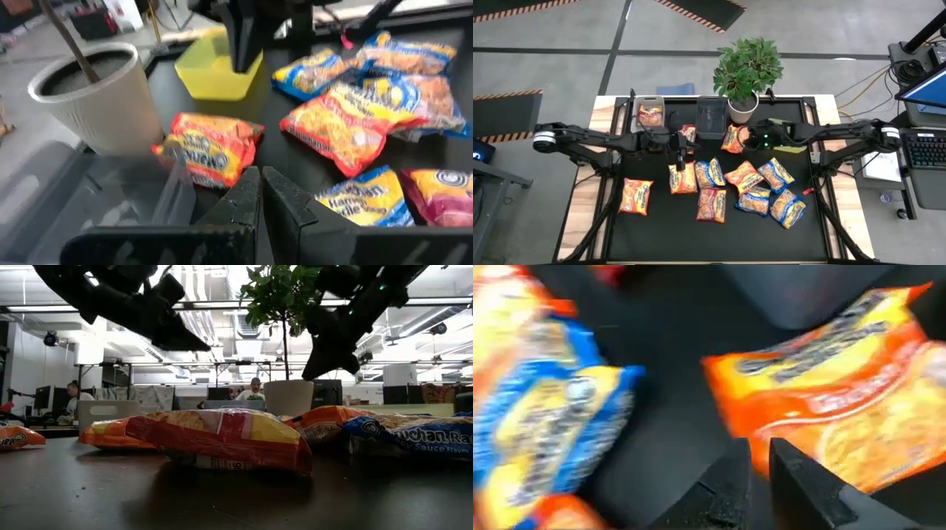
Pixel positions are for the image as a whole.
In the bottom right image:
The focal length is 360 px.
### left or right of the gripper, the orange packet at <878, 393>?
Hmm, right.

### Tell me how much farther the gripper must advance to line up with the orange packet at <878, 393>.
Still 0.073 m.

